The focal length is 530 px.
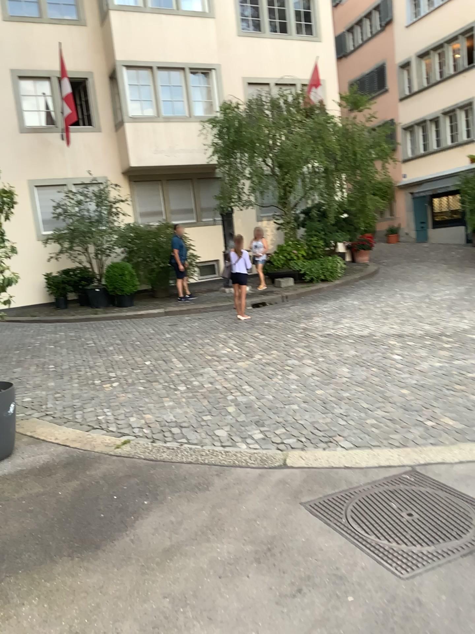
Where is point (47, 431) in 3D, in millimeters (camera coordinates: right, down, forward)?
(-1649, 996, 4535)

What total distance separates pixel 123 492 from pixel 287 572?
1.34 meters

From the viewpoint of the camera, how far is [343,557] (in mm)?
2432

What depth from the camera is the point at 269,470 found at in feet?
11.5

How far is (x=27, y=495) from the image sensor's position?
3336 millimetres

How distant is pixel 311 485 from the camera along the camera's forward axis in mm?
3242

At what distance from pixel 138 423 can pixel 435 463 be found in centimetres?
245

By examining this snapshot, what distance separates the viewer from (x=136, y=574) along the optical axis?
7.88 feet

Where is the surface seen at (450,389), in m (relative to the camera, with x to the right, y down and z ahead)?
(1.95, 0.68, 4.84)

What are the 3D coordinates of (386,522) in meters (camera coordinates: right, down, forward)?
(0.76, 1.07, 2.72)

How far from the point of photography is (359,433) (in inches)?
161

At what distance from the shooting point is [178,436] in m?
4.28

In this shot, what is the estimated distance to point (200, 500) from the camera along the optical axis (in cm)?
312

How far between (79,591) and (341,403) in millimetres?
2969

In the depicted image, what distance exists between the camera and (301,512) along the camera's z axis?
2.89 metres

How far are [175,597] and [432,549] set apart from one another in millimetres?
1196
